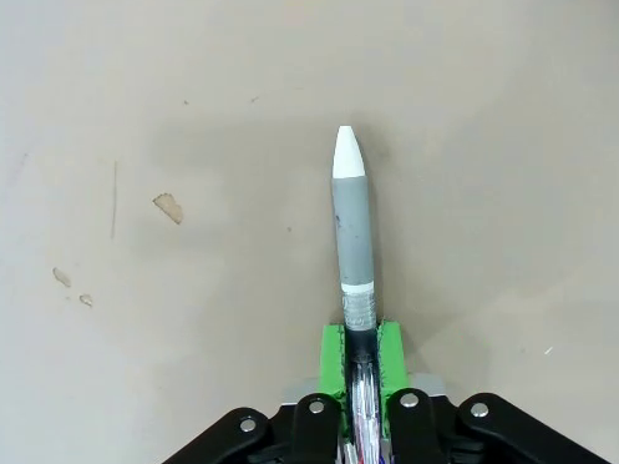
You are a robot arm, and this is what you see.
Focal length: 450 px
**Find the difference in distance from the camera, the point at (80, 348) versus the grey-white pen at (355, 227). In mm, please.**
36 mm

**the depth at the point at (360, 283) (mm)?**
138 mm

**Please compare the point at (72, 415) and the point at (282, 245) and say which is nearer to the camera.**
the point at (282, 245)

